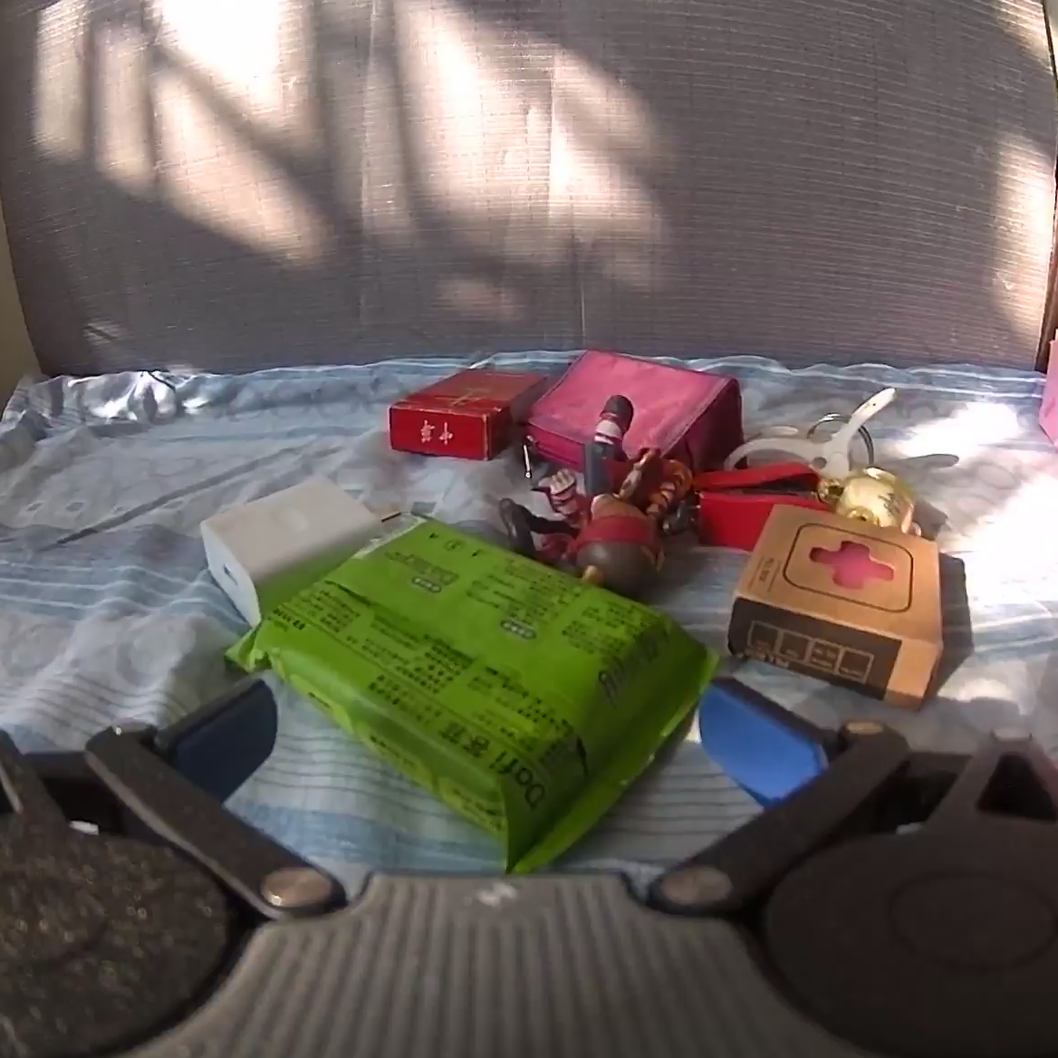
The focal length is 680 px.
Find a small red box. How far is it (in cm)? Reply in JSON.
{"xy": [455, 422], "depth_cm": 32.5}
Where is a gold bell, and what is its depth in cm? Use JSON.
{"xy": [870, 494], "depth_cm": 23.6}
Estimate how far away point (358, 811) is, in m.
0.158
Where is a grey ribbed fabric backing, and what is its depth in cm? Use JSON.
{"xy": [481, 160], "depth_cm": 36.4}
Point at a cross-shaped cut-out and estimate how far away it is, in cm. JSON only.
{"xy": [851, 564], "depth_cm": 19.8}
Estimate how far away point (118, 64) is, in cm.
32.5
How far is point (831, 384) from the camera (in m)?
0.385
